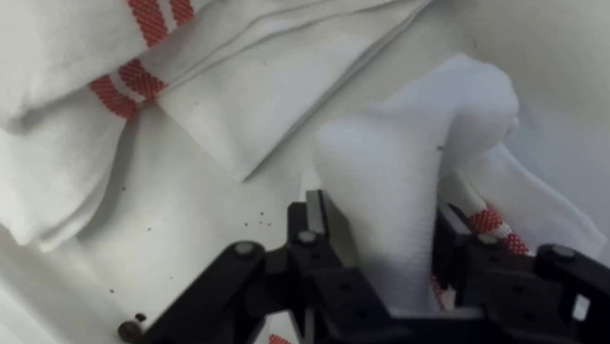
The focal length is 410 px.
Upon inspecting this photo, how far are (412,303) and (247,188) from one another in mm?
87

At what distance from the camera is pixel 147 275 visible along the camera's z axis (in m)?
0.185

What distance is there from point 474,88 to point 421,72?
0.136ft

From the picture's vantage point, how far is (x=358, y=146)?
0.434 ft

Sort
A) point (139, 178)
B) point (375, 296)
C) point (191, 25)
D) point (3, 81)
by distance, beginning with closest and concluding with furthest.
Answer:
point (375, 296) < point (3, 81) < point (191, 25) < point (139, 178)

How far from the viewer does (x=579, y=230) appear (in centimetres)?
17.0

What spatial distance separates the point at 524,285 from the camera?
0.098 m

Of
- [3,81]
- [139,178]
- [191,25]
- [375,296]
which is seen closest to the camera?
[375,296]

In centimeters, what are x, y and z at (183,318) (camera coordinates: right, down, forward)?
(-2.7, 3.2, 9.0)

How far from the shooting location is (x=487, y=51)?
0.179 meters

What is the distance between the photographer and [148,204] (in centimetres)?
18.2

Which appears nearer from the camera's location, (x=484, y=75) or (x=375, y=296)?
(x=375, y=296)

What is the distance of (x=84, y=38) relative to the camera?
0.423 feet

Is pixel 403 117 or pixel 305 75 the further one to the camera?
pixel 305 75

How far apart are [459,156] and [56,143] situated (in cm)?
14.7

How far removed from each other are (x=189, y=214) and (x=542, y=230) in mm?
148

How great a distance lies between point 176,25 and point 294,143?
6.6 cm

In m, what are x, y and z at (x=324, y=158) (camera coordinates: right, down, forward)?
(0.006, -0.005, 0.140)

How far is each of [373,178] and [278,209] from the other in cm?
6.5

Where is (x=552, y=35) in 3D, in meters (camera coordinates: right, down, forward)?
(0.105, -0.058, 0.179)

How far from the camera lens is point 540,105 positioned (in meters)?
0.181

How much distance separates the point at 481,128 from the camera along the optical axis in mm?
147
